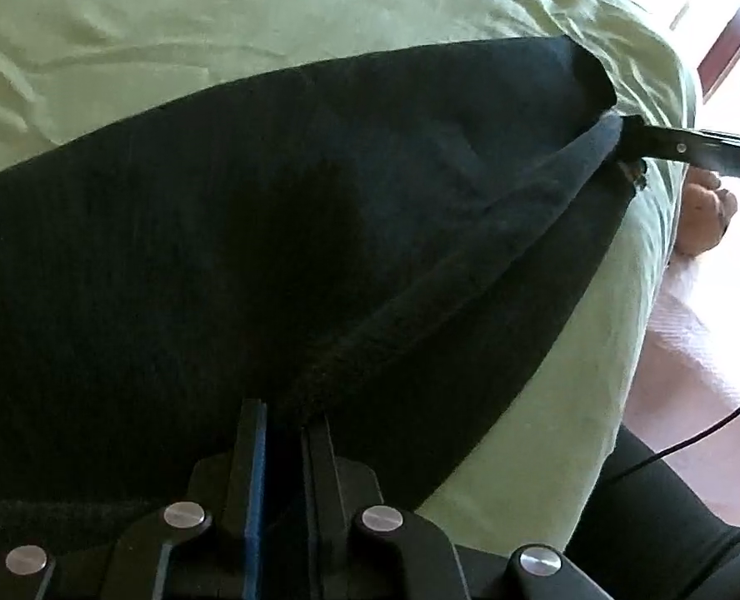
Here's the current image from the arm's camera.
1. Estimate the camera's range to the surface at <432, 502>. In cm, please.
14.6 cm
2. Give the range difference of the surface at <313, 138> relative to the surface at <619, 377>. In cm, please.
-2.7 cm
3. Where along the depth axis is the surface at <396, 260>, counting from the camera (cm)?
16.2 cm
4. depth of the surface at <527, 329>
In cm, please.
17.8 cm
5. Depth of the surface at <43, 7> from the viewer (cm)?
19.9 cm
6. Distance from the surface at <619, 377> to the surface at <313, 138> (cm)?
15.3 cm
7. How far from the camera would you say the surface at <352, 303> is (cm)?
15.0 cm
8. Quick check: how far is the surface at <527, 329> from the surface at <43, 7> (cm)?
28.0 cm
